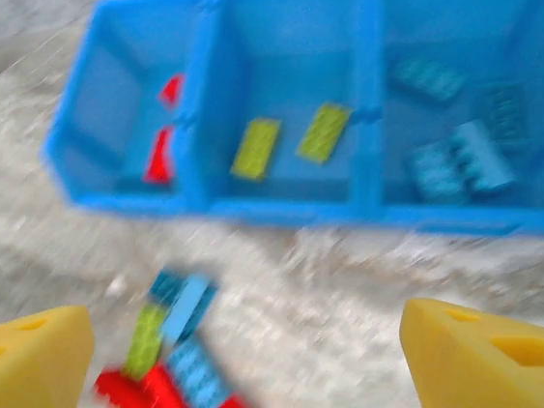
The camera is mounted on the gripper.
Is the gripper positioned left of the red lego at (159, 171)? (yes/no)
no
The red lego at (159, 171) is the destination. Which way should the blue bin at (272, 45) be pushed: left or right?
left
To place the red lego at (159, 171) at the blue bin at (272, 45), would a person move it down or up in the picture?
up
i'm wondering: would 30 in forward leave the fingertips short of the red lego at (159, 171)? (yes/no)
no
